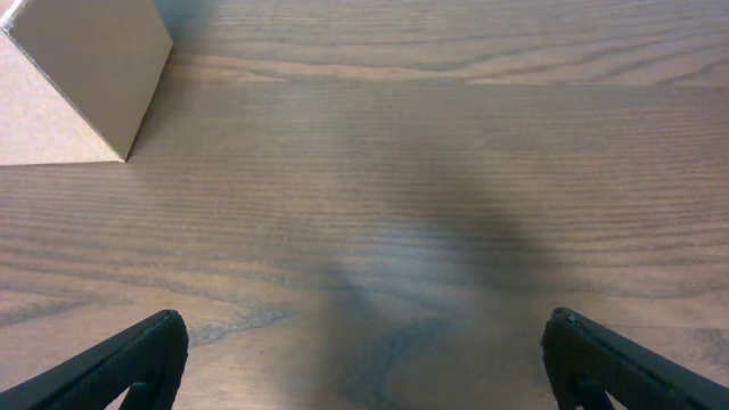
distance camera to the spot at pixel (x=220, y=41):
319 millimetres
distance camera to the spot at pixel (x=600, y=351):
74 millimetres
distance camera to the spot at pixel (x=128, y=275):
206 millimetres
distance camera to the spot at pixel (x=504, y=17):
326 millimetres
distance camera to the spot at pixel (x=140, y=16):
271 millimetres
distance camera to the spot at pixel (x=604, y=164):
237 millimetres
